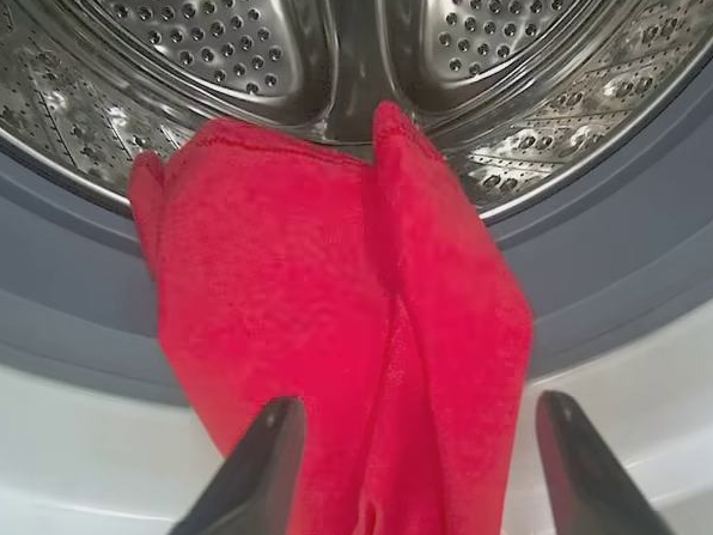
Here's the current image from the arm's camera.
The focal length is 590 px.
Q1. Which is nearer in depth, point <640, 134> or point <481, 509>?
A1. point <481, 509>

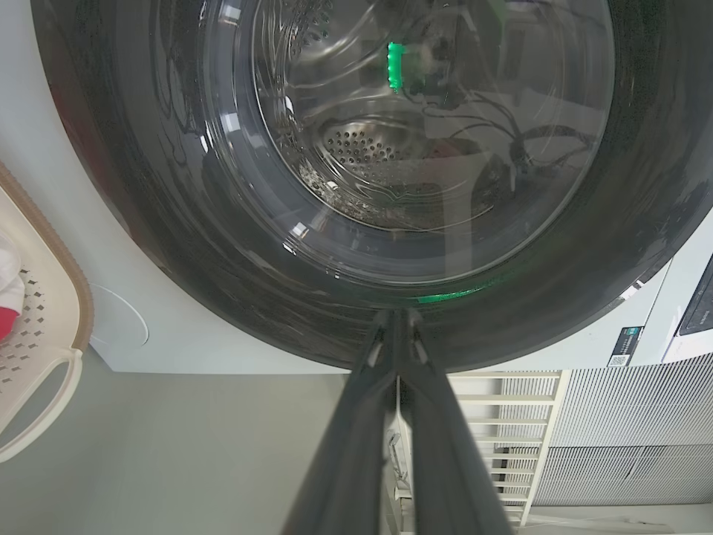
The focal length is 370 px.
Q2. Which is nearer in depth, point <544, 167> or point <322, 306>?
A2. point <544, 167>

